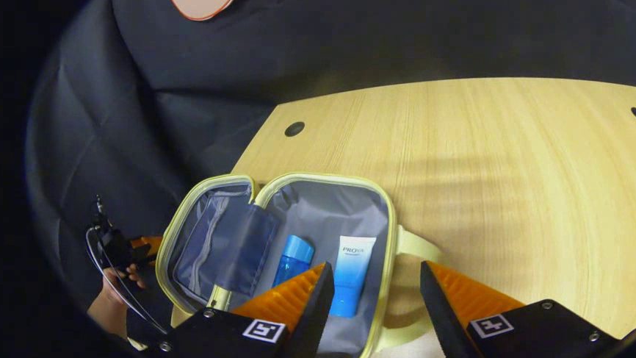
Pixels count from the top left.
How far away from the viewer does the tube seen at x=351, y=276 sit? About 0.263 m
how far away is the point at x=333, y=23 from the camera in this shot About 0.351 m
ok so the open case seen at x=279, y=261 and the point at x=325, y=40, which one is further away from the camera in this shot The point at x=325, y=40
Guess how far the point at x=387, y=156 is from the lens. About 0.389 m
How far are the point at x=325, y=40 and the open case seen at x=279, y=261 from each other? About 0.445 m
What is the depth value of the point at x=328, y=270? About 0.139 m
